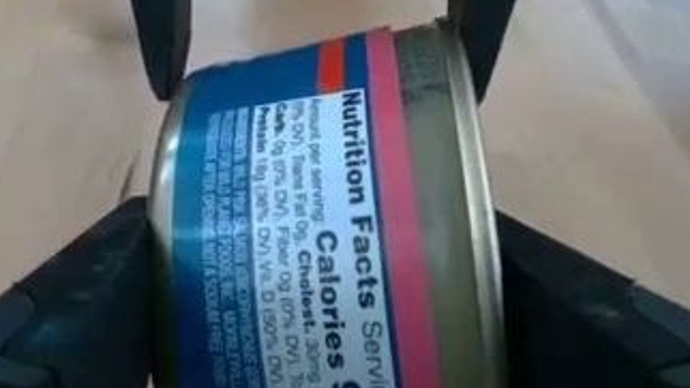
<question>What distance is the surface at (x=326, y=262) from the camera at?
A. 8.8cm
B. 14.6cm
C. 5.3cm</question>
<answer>A. 8.8cm</answer>
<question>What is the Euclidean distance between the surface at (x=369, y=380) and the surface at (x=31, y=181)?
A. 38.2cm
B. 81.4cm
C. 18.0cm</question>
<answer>C. 18.0cm</answer>
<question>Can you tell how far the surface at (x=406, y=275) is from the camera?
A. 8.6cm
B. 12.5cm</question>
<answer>A. 8.6cm</answer>
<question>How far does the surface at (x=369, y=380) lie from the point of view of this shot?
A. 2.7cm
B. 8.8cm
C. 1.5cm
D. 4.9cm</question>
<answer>B. 8.8cm</answer>
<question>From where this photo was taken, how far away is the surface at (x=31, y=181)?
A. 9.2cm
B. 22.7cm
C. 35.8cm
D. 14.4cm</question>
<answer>B. 22.7cm</answer>
